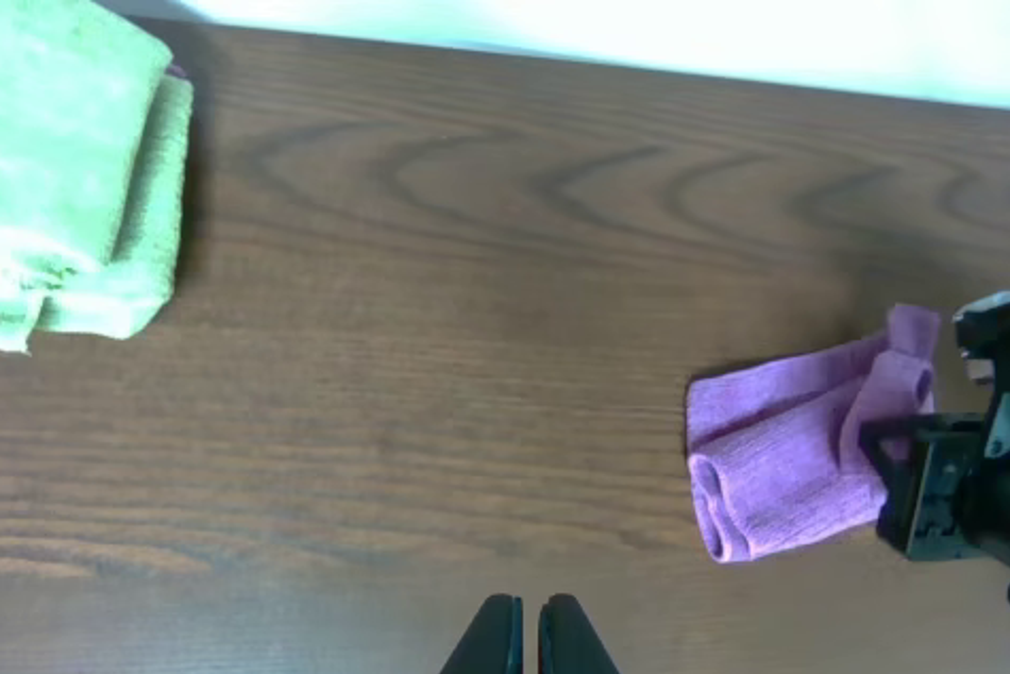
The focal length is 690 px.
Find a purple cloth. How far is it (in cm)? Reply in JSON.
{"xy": [787, 487], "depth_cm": 44.9}
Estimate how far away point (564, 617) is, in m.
0.084
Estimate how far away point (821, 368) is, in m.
0.479
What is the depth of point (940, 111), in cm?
57.6
